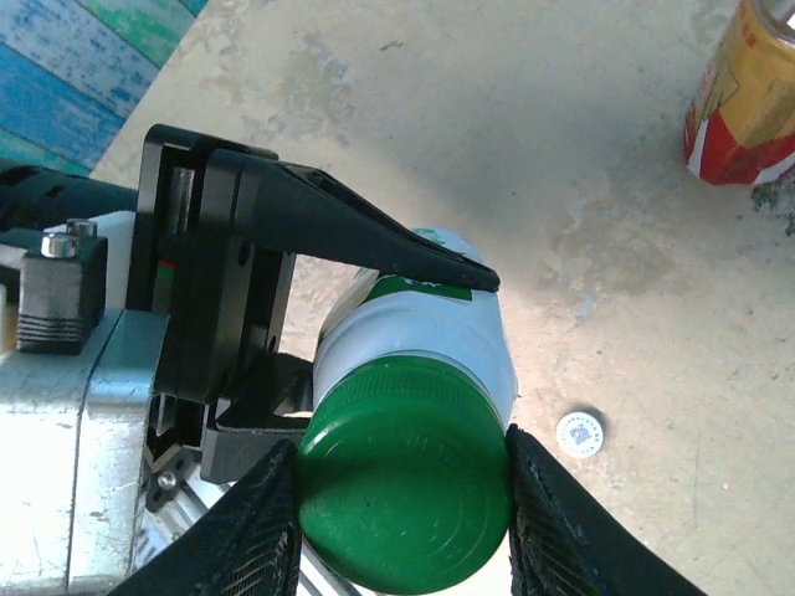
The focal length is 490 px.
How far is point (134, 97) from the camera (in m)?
0.621
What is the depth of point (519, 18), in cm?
41.5
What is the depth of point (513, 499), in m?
0.090
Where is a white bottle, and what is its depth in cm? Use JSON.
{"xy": [404, 496], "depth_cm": 8.6}
